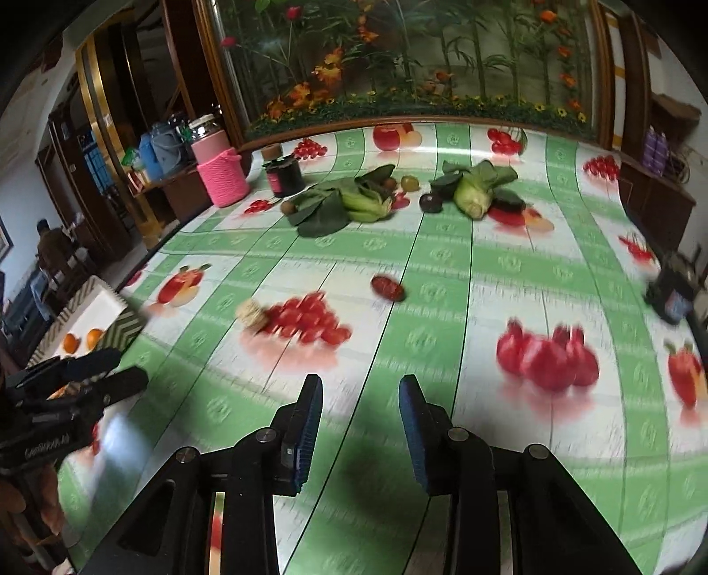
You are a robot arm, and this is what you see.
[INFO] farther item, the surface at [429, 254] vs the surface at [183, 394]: the surface at [429, 254]
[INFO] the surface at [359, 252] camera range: 27 centimetres
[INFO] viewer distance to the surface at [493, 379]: 16 centimetres
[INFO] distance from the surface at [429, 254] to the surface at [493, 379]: 14 centimetres
